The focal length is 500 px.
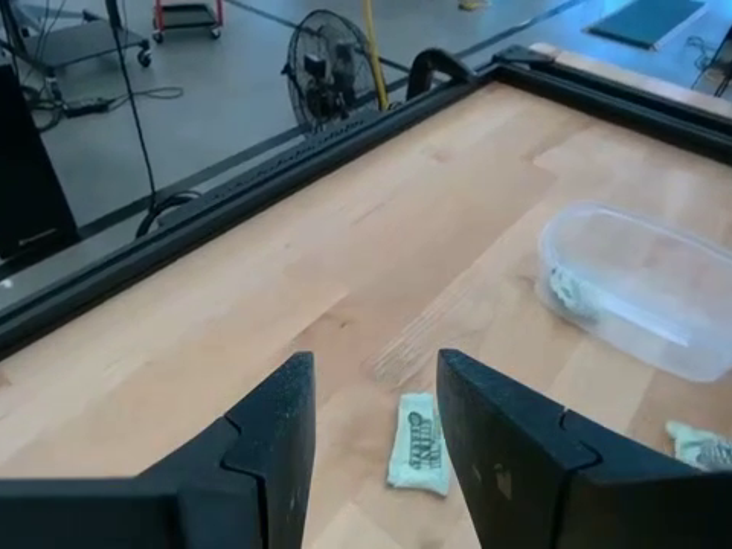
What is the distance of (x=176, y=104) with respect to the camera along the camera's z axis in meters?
2.258

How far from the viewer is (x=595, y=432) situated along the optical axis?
0.069 m

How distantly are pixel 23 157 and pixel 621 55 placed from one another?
3299 mm

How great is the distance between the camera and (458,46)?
307.2cm

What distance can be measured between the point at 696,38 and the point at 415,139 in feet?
12.705

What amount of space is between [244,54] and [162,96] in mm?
657

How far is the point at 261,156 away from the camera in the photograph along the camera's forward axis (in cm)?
200.9

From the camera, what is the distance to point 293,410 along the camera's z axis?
0.246ft

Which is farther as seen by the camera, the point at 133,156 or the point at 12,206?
the point at 133,156

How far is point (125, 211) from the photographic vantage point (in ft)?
5.504

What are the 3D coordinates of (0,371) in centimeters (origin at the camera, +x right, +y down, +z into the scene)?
(-21.9, 5.8, 27.7)

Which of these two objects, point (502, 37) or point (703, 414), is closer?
point (703, 414)

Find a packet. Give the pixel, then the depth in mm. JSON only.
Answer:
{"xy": [417, 443], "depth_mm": 275}

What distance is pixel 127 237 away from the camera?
1.579m

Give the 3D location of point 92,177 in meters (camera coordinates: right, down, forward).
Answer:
(-1.041, -0.369, 1.799)

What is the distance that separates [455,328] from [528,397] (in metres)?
0.262

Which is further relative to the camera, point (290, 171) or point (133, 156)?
point (133, 156)

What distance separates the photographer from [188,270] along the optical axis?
35.3 cm
